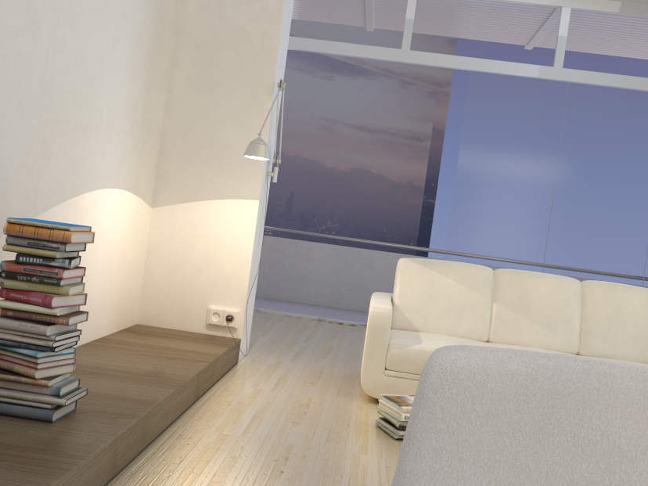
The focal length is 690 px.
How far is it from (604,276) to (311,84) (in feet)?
22.6

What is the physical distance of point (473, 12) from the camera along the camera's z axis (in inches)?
296

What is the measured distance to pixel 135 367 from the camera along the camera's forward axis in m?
3.43

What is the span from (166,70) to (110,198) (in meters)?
1.10

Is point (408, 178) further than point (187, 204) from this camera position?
Yes

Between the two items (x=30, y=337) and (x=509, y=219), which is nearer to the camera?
(x=30, y=337)

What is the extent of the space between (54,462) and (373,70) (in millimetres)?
12319

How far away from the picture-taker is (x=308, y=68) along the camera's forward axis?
12.2 metres

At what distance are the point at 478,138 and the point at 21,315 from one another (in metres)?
5.43

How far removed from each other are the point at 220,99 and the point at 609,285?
2.84 metres

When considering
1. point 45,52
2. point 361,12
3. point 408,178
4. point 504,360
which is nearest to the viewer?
point 504,360

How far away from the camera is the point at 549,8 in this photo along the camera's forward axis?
7096 mm

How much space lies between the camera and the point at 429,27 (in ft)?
27.2

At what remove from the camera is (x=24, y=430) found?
2.34 m

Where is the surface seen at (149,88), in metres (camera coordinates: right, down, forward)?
(-1.07, -0.96, 4.30)

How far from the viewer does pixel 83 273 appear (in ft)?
8.59

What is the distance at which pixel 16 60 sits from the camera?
276 cm

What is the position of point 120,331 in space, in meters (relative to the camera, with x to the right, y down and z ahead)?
(-1.26, 0.55, 4.31)

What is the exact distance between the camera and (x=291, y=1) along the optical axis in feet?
15.7

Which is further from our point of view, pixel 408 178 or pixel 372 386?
pixel 408 178

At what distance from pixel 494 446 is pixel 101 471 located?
184 centimetres

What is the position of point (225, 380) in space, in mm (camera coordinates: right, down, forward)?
(-581, 809, 4079)

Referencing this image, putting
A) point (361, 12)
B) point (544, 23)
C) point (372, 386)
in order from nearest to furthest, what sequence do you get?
point (372, 386) → point (544, 23) → point (361, 12)
